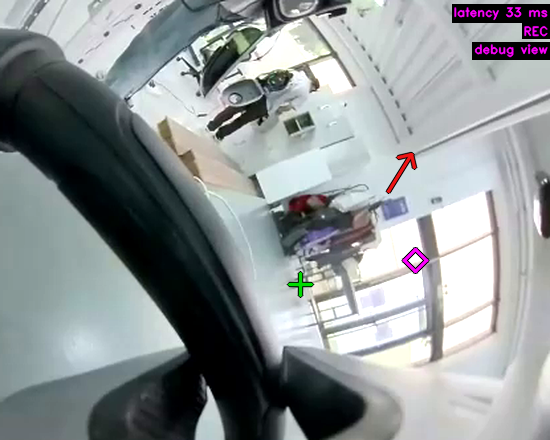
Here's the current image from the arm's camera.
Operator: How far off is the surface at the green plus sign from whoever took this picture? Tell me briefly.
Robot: 321 cm.
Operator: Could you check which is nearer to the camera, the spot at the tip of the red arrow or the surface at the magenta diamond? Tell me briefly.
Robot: That's the spot at the tip of the red arrow.
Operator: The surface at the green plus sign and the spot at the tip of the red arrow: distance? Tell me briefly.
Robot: They're about 292 cm apart.
